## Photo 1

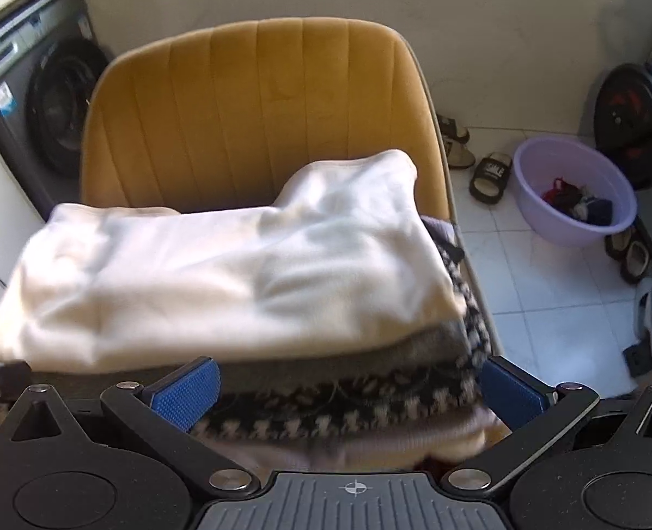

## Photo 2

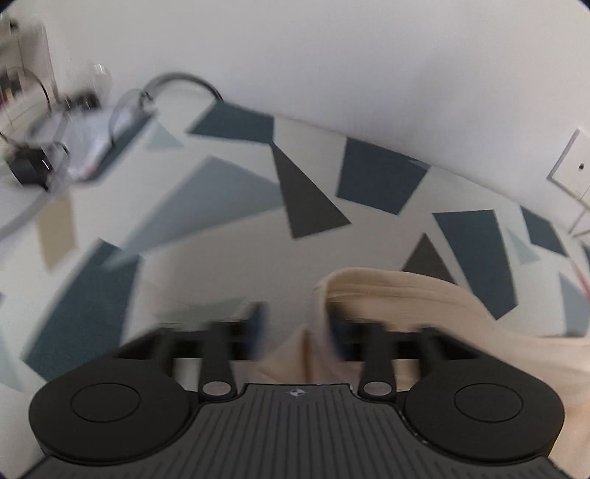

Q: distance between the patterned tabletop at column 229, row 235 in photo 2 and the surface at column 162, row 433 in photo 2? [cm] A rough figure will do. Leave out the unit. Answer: 18
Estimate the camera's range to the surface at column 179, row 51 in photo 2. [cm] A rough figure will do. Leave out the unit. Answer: 28
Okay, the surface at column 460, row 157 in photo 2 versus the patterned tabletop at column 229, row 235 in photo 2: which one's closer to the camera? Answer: patterned tabletop at column 229, row 235 in photo 2
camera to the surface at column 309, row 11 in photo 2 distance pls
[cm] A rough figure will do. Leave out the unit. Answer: 22
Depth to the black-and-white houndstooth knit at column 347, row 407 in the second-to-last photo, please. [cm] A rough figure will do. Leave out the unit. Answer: 28
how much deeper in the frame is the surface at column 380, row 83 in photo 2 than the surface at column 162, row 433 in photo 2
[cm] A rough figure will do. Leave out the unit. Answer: 22
